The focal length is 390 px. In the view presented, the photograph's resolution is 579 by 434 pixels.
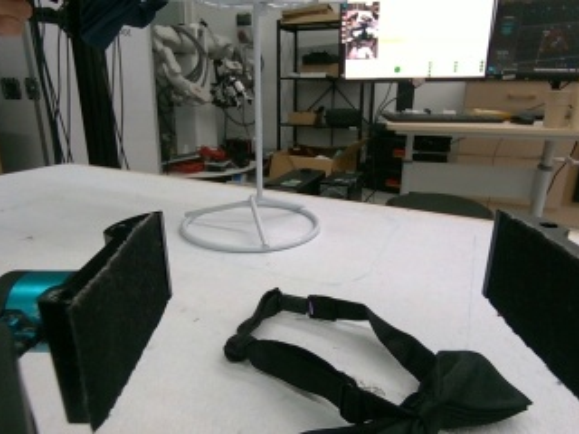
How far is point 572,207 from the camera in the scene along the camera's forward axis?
2216 millimetres

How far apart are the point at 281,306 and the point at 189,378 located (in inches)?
2.79

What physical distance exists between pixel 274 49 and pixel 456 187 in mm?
2134

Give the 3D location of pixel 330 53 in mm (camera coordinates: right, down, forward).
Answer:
(323, -1303, 3121)

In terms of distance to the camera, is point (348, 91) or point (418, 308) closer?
point (418, 308)

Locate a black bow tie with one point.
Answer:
(373, 380)

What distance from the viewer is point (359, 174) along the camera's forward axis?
2.020m

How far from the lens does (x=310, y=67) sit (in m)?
3.199

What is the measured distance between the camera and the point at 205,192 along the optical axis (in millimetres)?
513

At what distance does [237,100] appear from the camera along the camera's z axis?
3049 mm

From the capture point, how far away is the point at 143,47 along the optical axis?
2.388 m

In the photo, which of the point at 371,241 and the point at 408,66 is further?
the point at 408,66

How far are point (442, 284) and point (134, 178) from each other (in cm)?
46.7

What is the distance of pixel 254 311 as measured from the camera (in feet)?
0.803

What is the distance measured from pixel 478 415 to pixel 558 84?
6.179 feet

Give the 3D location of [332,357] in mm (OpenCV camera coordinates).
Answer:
(22, 74, 206)

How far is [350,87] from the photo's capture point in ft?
10.563

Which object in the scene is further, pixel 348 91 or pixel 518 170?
pixel 348 91
